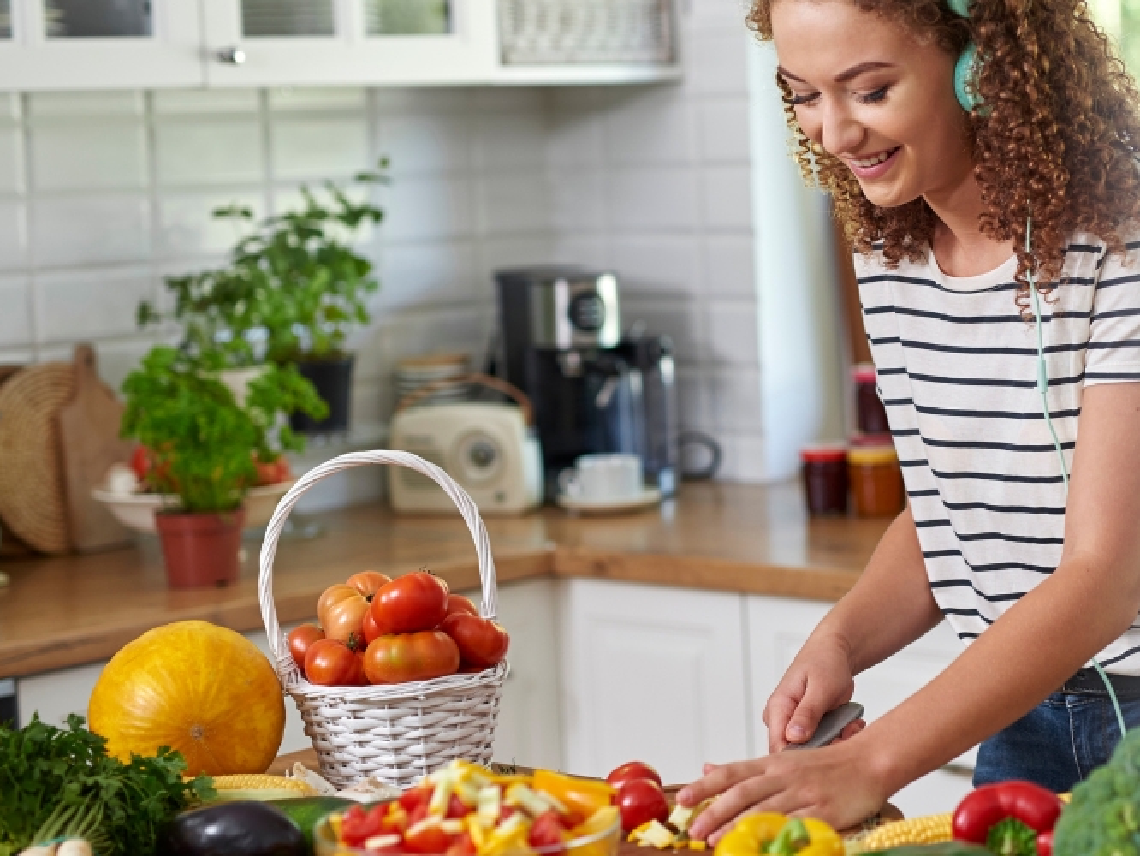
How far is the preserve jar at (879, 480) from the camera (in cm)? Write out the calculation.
Edges: (876, 444), (876, 518)
Real size ≈ 11.2 cm
Size in the image = 518 - 444 = 74 px
Focal length ≈ 1830 px
Distance = focal length · real size / size in the image = 1830 · 11.2 / 74 = 277.0 cm
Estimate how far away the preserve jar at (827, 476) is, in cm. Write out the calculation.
Edges: (822, 444), (828, 516)
Real size ≈ 11.0 cm
Size in the image = √((828 - 822)² + (516 - 444)²) = 72 px
Distance = focal length · real size / size in the image = 1830 · 11.0 / 72 = 279.6 cm
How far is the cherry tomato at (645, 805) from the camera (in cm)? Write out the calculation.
Edges: (619, 810), (665, 793)
Real size ≈ 3.3 cm
Size in the image = √((665 - 619)² + (810 - 793)²) = 49 px
Distance = focal length · real size / size in the image = 1830 · 3.3 / 49 = 123.2 cm
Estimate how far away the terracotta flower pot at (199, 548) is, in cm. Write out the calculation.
Edges: (155, 520), (244, 520)
Real size ≈ 11.8 cm
Size in the image = 244 - 155 = 89 px
Distance = focal length · real size / size in the image = 1830 · 11.8 / 89 = 242.6 cm
